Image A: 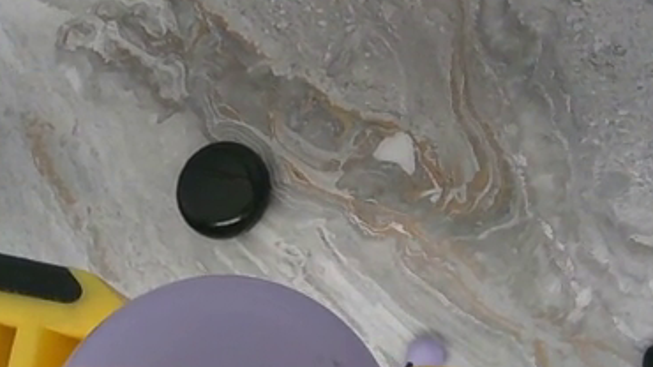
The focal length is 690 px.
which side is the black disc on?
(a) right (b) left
b
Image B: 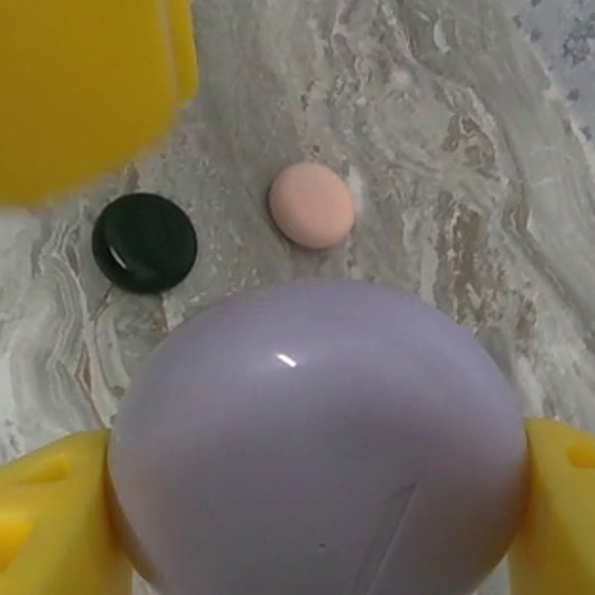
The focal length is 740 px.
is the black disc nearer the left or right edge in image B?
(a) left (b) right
a
